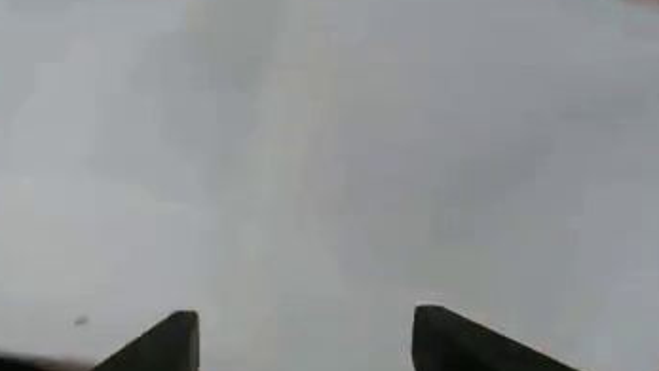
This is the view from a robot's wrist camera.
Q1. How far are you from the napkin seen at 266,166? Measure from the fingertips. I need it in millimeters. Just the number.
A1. 60

